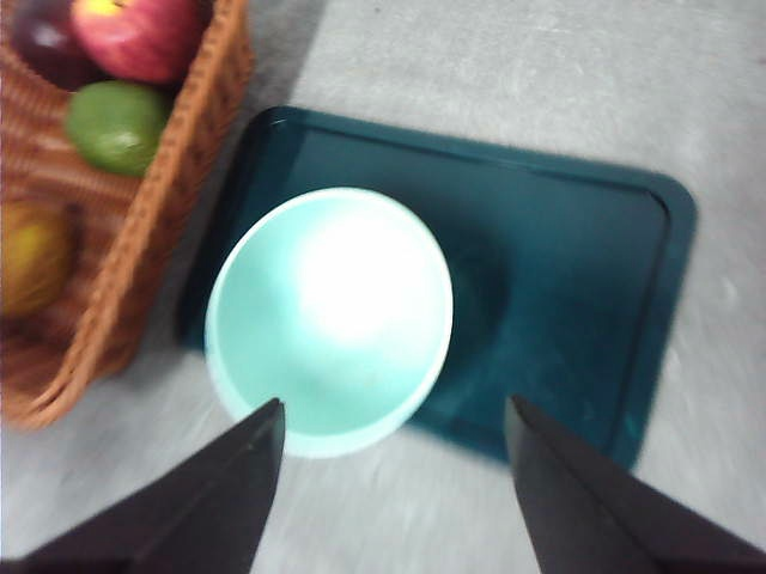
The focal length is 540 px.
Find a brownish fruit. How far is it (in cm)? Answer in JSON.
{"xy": [30, 255], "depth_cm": 31.1}
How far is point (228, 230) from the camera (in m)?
0.34
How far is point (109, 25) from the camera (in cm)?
30.4
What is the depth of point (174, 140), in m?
0.29
